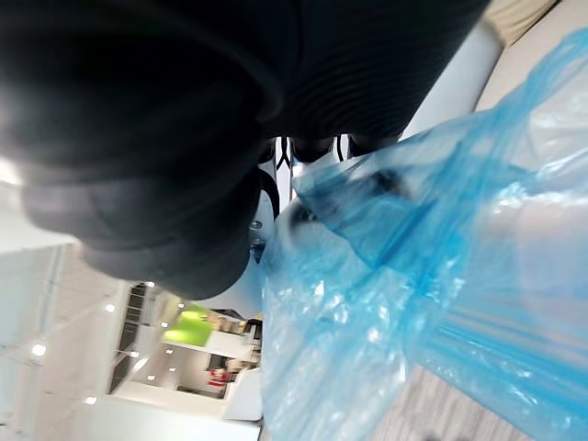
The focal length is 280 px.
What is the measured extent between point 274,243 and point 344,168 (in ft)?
0.145

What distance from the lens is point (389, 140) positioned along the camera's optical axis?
0.080m

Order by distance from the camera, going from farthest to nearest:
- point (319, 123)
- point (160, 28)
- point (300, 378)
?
point (300, 378), point (319, 123), point (160, 28)

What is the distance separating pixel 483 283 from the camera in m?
0.142

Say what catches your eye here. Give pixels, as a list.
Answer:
- blue film (413,277)

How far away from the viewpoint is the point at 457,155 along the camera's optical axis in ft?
0.469

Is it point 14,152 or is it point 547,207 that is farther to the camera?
point 547,207

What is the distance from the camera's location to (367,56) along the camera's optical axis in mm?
46

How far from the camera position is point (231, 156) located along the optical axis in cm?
4.9

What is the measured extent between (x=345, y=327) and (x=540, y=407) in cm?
9.2

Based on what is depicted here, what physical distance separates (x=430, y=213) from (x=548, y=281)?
7.5 cm

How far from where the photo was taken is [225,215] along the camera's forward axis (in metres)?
0.060

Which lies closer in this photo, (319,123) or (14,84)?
(14,84)

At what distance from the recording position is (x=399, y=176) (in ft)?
0.334

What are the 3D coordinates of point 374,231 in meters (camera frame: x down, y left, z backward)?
(-0.001, -0.033, -0.104)

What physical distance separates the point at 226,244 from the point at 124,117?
3.8 cm

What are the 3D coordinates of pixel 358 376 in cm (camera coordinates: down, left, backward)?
(5.3, -2.7, -10.2)

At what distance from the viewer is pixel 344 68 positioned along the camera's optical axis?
0.157ft
